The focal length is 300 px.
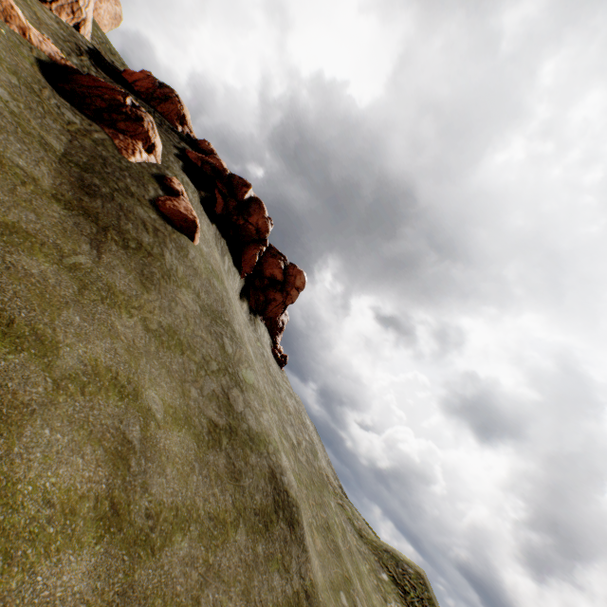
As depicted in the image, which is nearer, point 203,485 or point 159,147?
point 203,485

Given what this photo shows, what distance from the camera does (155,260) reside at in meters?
13.6

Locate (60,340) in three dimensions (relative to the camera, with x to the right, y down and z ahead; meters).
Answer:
(-6.11, 0.92, 7.62)

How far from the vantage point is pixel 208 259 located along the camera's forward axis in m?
19.3

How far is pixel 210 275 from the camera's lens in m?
18.5

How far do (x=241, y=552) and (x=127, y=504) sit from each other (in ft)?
18.2

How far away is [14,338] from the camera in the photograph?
6.59 meters

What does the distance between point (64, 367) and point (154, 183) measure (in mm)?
13302

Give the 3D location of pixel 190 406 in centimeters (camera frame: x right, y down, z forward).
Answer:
(-455, 413, 1220)

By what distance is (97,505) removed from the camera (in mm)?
6801

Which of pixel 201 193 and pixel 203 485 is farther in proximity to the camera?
pixel 201 193

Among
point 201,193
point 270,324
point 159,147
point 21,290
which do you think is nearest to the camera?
point 21,290

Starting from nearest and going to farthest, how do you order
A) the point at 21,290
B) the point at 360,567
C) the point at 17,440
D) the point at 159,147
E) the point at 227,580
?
1. the point at 17,440
2. the point at 21,290
3. the point at 227,580
4. the point at 159,147
5. the point at 360,567

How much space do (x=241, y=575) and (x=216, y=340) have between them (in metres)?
9.86

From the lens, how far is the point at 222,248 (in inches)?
969

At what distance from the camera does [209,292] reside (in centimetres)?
1767

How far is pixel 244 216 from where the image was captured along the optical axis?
91.1 ft

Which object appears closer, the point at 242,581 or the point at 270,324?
the point at 242,581

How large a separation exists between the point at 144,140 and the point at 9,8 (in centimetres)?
719

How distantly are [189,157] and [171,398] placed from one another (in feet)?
69.1

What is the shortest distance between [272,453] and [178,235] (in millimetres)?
12686

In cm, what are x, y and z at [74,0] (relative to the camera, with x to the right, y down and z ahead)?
(-1739, -2301, 2305)

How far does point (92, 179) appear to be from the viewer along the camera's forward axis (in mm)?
12820
